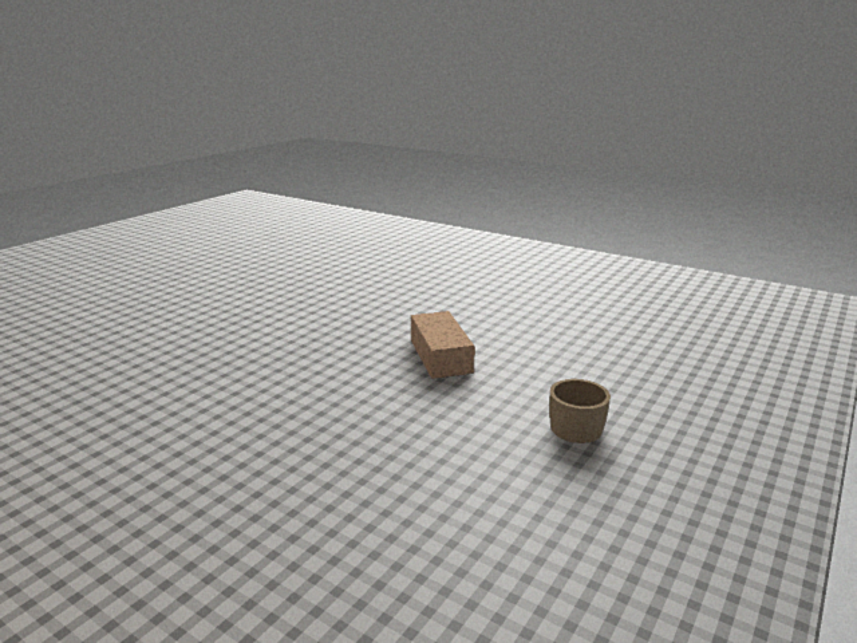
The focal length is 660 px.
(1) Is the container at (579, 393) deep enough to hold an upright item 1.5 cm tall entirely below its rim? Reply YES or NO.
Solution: YES
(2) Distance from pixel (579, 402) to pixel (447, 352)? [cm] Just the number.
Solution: 12.0
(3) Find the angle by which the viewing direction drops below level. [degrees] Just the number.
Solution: 24
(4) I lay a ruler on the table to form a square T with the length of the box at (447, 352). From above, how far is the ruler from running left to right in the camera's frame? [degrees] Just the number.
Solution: 14
